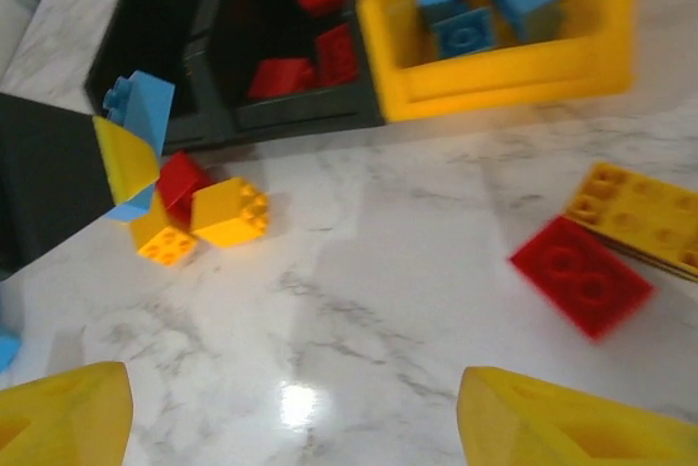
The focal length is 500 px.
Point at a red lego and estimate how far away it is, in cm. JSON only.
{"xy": [583, 272], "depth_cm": 21.4}
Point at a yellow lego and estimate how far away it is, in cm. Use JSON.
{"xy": [635, 208], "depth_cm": 21.3}
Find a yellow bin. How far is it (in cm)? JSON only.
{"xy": [495, 80], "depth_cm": 25.6}
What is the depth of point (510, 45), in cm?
29.5
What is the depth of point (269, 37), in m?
0.392
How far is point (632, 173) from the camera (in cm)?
21.9
